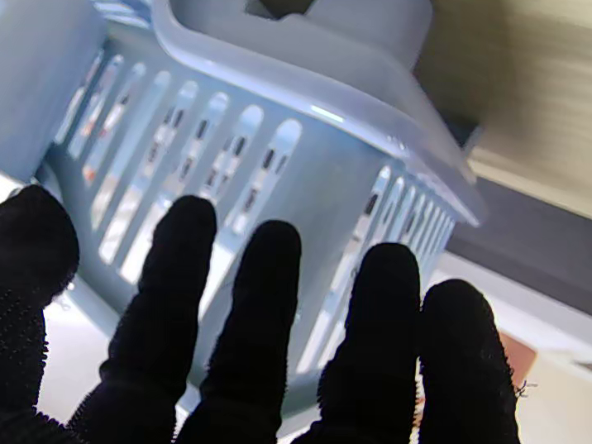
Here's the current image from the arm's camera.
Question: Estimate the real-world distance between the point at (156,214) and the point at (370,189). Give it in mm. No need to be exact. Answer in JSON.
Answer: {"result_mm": 98}

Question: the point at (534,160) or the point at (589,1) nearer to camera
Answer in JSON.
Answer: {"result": "point at (589,1)"}

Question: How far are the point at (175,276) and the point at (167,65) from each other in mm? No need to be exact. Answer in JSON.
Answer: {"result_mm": 147}

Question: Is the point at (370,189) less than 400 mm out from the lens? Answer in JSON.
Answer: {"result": true}

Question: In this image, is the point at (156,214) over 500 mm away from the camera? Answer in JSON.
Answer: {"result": false}

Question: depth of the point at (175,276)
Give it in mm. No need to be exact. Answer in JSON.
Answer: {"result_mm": 120}

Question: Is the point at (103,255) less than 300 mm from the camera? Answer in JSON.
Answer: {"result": true}

